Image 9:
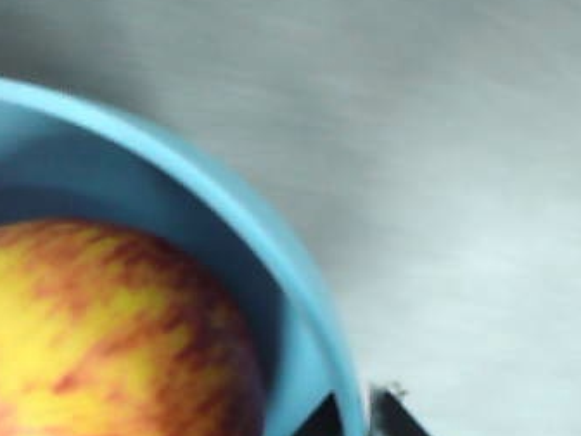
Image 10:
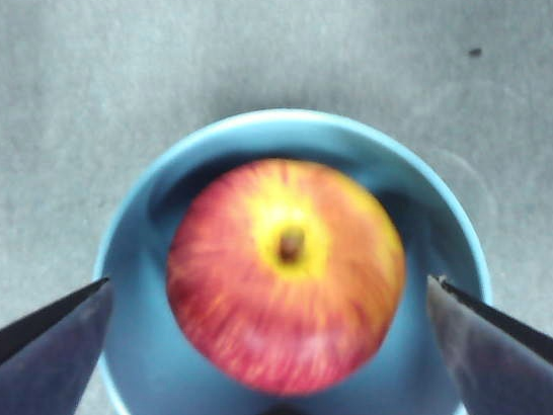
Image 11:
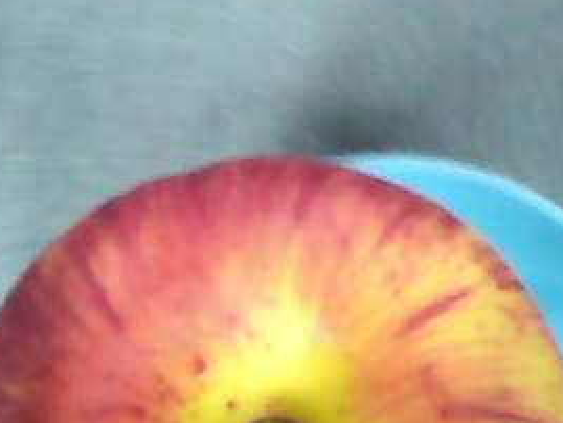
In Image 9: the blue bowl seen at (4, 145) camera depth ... 14.6 centimeters.
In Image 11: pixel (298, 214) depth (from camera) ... 9.7 centimeters.
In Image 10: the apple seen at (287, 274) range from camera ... 13.1 centimeters.
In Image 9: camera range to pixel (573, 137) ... 17.9 centimeters.
